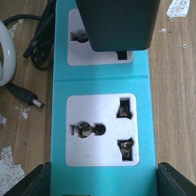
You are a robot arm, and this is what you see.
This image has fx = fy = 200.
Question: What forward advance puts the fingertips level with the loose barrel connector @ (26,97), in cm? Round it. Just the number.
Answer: 5

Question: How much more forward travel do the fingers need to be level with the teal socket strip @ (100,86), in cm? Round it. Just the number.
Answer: 2

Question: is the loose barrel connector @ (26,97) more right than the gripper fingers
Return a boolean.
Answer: false

